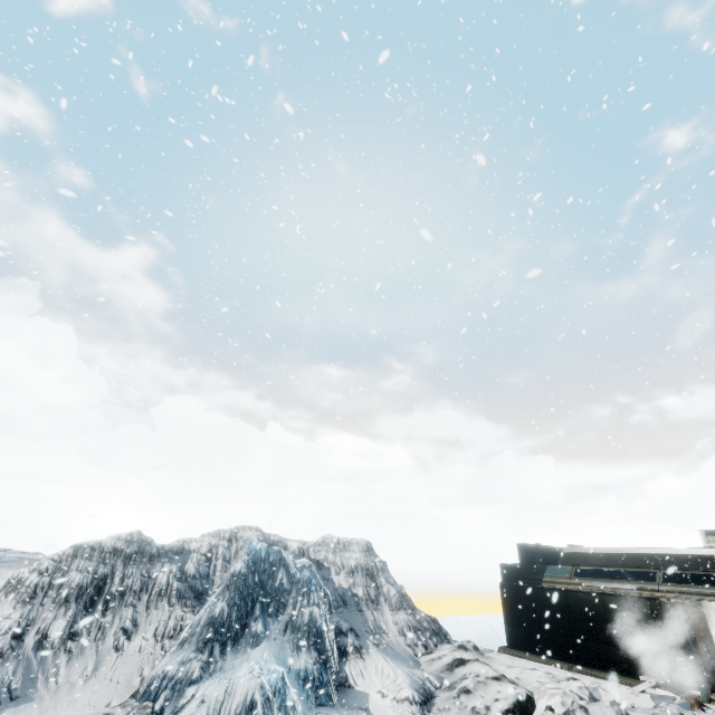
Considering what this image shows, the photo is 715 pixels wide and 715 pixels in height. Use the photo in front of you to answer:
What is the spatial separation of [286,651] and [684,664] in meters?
14.5

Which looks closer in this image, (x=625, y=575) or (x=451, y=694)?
(x=451, y=694)

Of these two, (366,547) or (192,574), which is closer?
(192,574)

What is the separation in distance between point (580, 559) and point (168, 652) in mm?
19402

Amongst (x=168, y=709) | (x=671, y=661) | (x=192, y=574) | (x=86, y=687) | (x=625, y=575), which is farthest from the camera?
(x=625, y=575)

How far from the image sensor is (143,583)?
1612cm

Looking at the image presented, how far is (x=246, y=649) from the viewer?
44.1ft

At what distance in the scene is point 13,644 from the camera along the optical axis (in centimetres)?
1241

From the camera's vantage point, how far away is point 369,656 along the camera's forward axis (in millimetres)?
15086

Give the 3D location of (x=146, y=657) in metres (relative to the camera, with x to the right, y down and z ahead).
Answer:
(-8.06, 11.48, 13.68)

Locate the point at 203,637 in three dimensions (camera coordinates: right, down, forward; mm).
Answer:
(-5764, 10501, 13414)

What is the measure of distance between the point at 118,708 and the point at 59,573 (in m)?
6.55

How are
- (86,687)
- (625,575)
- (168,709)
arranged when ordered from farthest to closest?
(625,575) > (86,687) > (168,709)

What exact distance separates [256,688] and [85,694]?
6573 mm

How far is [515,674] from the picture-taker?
14211 mm

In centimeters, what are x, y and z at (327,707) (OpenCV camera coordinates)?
(-100, 1179, 1203)

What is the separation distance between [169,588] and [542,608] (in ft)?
57.6

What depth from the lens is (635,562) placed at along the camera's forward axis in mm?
16609

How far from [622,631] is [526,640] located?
4612mm

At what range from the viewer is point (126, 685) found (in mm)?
12531

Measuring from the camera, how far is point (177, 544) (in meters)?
19.3

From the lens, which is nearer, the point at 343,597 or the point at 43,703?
the point at 43,703

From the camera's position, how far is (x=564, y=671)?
1477 centimetres
